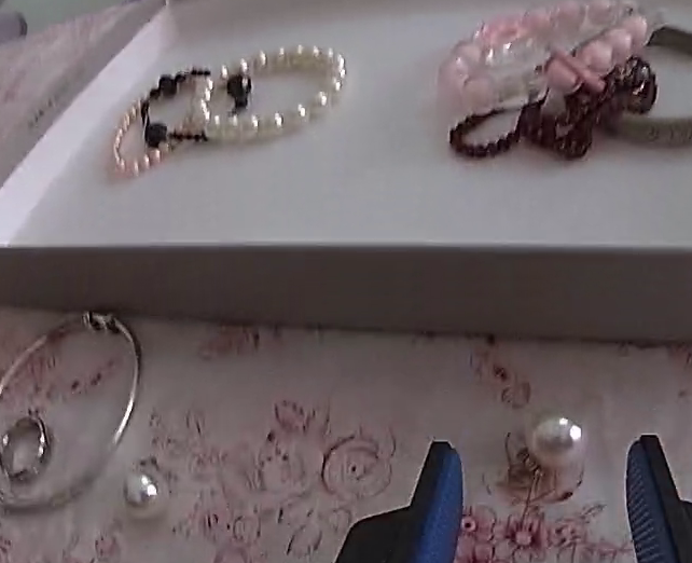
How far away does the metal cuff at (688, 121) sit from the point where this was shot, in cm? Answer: I'd estimate 18 cm.
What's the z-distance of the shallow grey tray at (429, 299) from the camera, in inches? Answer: Roughly 6 in.
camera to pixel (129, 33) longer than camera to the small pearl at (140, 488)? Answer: yes
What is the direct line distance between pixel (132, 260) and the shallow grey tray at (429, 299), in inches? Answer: Roughly 3 in in a straight line.
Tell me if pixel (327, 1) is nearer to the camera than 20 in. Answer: yes
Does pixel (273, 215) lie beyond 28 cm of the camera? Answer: no
